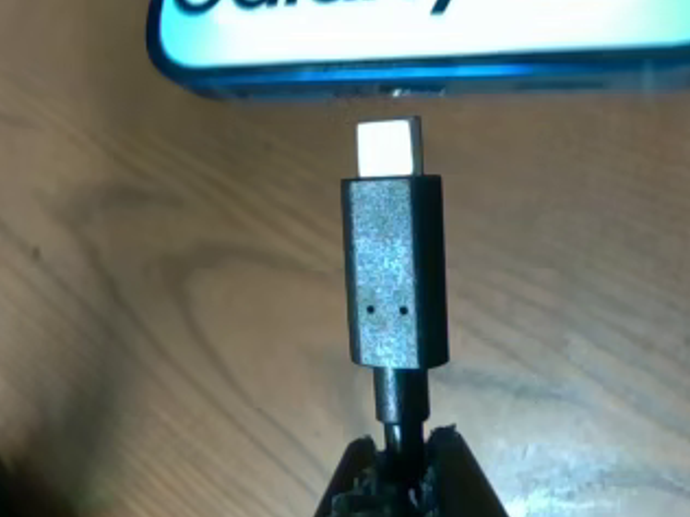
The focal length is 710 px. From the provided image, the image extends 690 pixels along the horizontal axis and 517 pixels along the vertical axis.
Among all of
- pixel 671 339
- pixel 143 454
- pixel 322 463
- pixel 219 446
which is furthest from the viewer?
pixel 143 454

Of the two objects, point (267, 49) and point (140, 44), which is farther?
point (140, 44)

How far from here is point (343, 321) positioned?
0.31 m

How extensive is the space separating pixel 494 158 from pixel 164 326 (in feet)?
0.62

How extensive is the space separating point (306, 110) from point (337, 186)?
42 millimetres

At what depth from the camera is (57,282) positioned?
41.7 cm

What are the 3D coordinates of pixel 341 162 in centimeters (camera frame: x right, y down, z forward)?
(-0.1, -4.3, 31.7)

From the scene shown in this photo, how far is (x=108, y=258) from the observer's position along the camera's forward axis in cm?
39.4

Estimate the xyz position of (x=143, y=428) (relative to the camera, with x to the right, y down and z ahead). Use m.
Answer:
(-0.102, 0.086, 0.368)

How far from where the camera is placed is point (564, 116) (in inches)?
10.40

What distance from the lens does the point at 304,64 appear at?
0.08 metres

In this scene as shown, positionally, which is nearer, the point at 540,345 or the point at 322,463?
the point at 540,345

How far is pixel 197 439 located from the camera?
0.35m

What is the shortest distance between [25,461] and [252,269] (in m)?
0.19

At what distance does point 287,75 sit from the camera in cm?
8.2

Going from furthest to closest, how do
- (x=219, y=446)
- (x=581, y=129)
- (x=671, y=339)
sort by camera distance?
(x=219, y=446) > (x=581, y=129) > (x=671, y=339)

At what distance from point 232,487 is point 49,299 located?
0.551 feet

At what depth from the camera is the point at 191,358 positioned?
0.35 meters

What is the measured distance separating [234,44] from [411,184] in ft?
0.09

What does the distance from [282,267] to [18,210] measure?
0.21 meters

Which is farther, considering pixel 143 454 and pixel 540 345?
pixel 143 454

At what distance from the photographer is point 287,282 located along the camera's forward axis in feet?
1.07

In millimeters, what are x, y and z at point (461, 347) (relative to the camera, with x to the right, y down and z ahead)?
(46, 35, 278)
